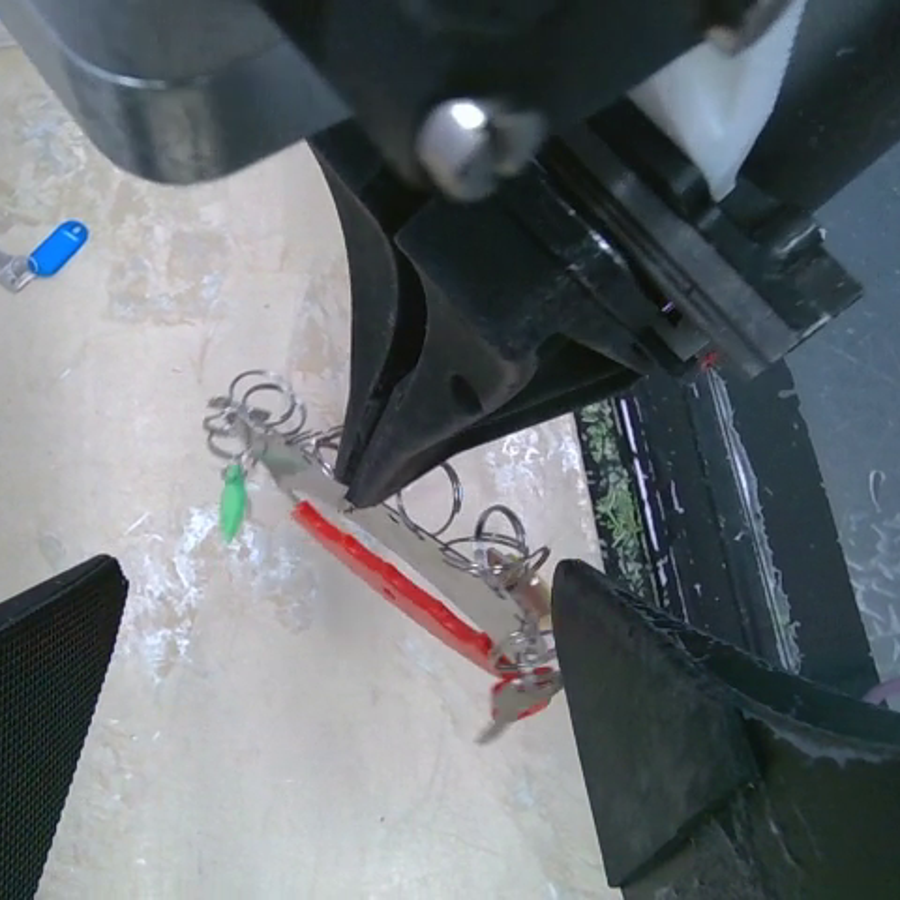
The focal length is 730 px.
If you were moving the blue tag at <53, 254> instead, would you move it left or right, as the camera sees it, to put it dead centre? Answer: right
If a grasp were aimed at the exact centre of this view, on which side of the blue tag at <53, 254> would the gripper close, right or left? Answer: right
Suppose the image is rotated 180 degrees. Which of the blue tag at <53, 254> or the green-tagged key at <231, 516> would end up nearer the bottom edge? Answer: the blue tag
